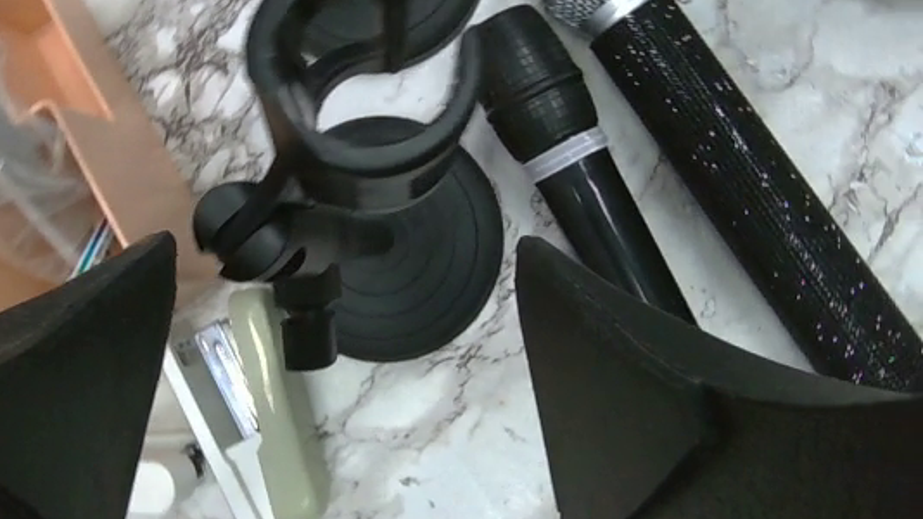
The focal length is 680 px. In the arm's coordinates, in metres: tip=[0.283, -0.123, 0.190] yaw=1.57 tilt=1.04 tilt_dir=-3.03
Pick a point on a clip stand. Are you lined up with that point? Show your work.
Clip stand: at (372, 227)
Going straight down, the gripper lands at: (426, 262)
Gap right in the picture ≈ -0.022 m
Gap up in the picture ≈ 0.015 m
Picture right, in the arm's axes = (cos(yaw), sin(yaw)) = (cos(1.57), sin(1.57)) = (0.001, 1.000)
Picture up, in the arm's axes = (-sin(yaw), cos(yaw)) = (-1.000, 0.001)
Move = gap right × picture right + gap up × picture up = -0.022 × (0.001, 1.000) + 0.015 × (-1.000, 0.001) = (-0.015, -0.022) m
New position = tip + move = (0.283, -0.123) + (-0.015, -0.022) = (0.268, -0.145) m
Length of the move = √((-0.015)² + (-0.022)²) = 0.027 m
Lined up (within 0.02 m)? 0.027 ≥ 0.02, so no
